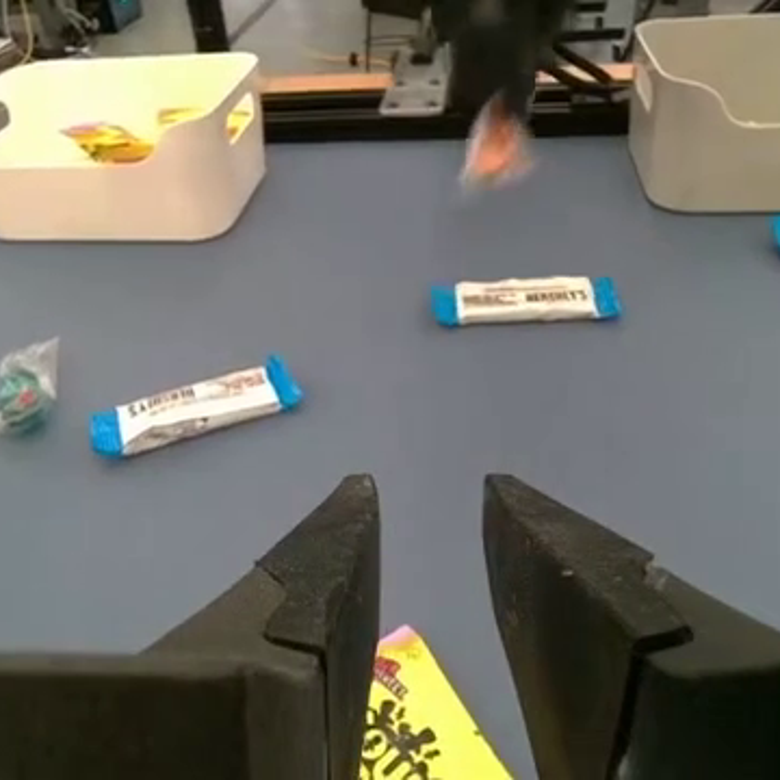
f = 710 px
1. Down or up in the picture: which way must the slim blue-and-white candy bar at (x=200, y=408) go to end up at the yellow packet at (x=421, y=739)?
down
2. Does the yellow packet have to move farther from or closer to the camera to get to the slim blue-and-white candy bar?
farther
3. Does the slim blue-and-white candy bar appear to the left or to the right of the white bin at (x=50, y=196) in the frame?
right
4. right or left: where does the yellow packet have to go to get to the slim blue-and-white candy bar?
left
